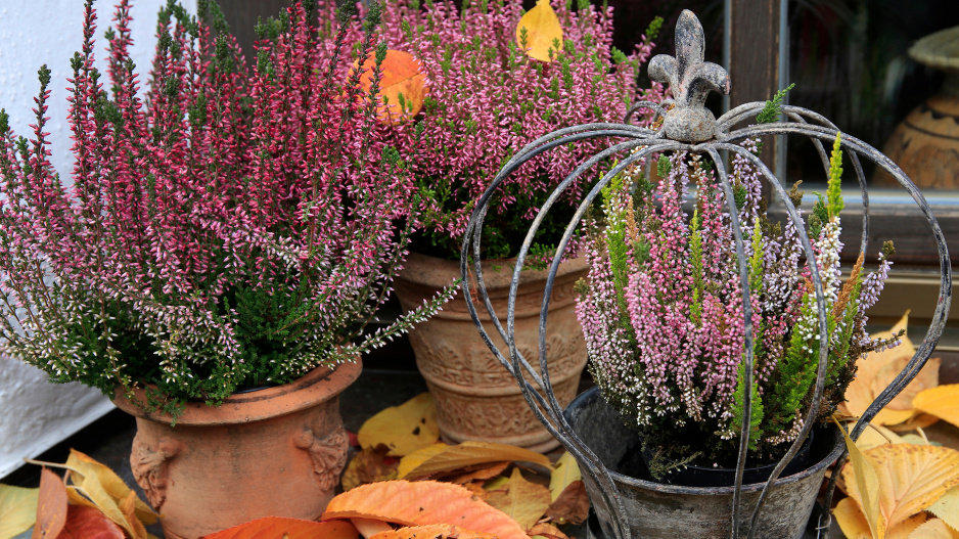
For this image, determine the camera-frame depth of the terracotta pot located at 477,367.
Around 92.6 cm.
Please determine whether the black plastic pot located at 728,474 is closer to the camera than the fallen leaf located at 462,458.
Yes.
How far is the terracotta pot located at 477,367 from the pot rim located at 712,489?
Around 27.9 cm.
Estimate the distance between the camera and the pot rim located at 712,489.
Around 68.7 cm.
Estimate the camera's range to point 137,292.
Around 76.7 cm.
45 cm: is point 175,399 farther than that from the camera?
Yes.
